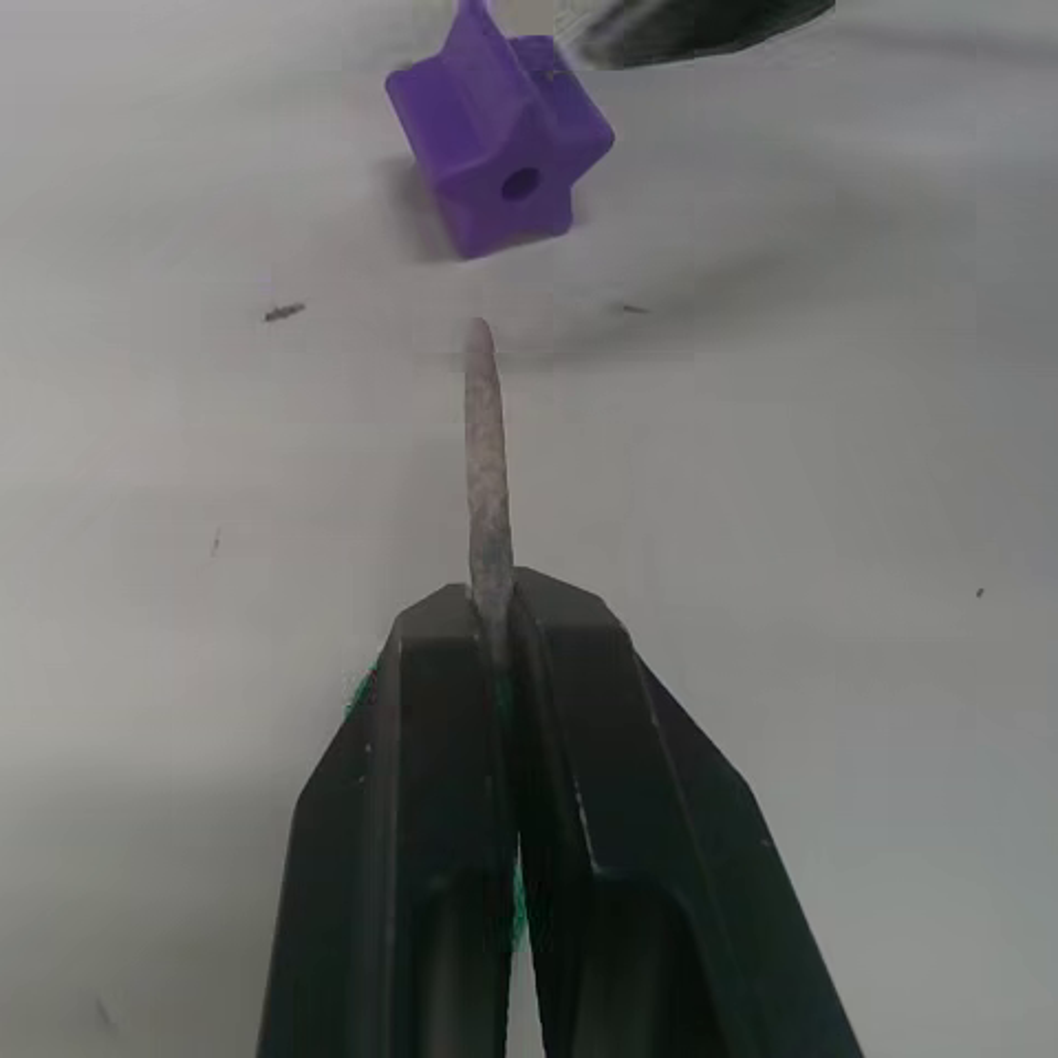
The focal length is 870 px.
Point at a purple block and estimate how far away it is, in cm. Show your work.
Position in the image: (503, 126)
Endpoints: (416, 161), (580, 85)
Span in pixels = √((580 - 416)² + (161 - 85)²) = 181 px
Actual span ≈ 3.1 cm
Depth = focal length × actual span / span in pixels = 870 × 3.1 / 181 = 14.9 cm
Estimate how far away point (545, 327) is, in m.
0.16
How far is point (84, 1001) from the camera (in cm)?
8.7
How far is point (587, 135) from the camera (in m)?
0.14
